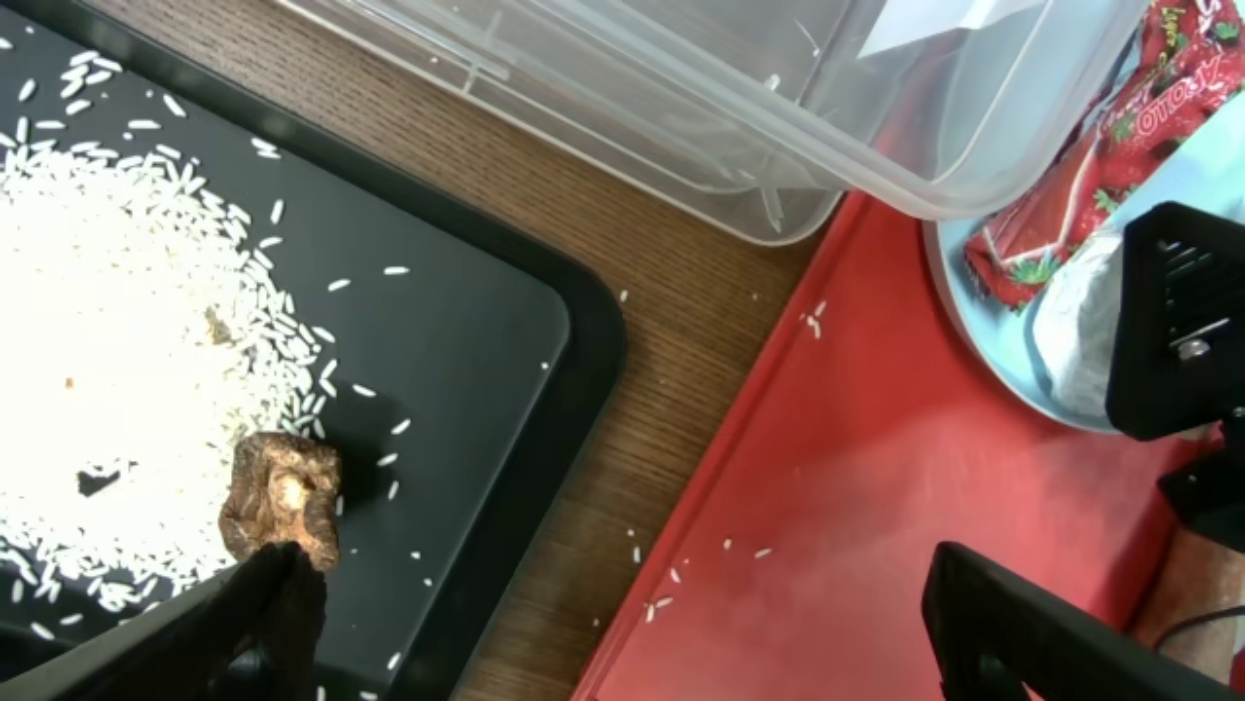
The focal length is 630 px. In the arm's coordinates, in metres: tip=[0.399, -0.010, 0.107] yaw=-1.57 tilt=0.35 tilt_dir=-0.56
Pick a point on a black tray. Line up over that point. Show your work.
Black tray: at (489, 332)
Spot straight below the gripper: (553, 399)
Error right in the image ≈ -0.020 m
Error up in the image ≈ 0.022 m
Image right, in the arm's axes = (cos(yaw), sin(yaw)) = (cos(-1.57), sin(-1.57)) = (0.001, -1.000)
Image up, in the arm's axes = (-sin(yaw), cos(yaw)) = (1.000, 0.001)
Move = error right * image right + error up * image up = -0.020 * (0.001, -1.000) + 0.022 * (1.000, 0.001) = (0.022, 0.020) m
Goal = tip + move = (0.399, -0.010) + (0.022, 0.020) = (0.421, 0.010) m
Length of the move = sqrt(0.022^2 + 0.020^2) = 0.030 m
Lined up before the move (within 0.02 m)? 0.030 >= 0.02, so no
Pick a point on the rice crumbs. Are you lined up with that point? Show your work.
Rice crumbs: at (117, 332)
Spot straight below the gripper: (553, 399)
Error right in the image ≈ -0.123 m
Error up in the image ≈ 0.024 m
Image right, in the arm's axes = (cos(yaw), sin(yaw)) = (cos(-1.57), sin(-1.57)) = (0.001, -1.000)
Image up, in the arm's axes = (-sin(yaw), cos(yaw)) = (1.000, 0.001)
Move = error right * image right + error up * image up = -0.123 * (0.001, -1.000) + 0.024 * (1.000, 0.001) = (0.024, 0.123) m
Goal = tip + move = (0.399, -0.010) + (0.024, 0.123) = (0.423, 0.113) m
Length of the move = sqrt(0.024^2 + 0.123^2) = 0.125 m
Lined up (within 0.02 m)? 0.125 >= 0.02, so no
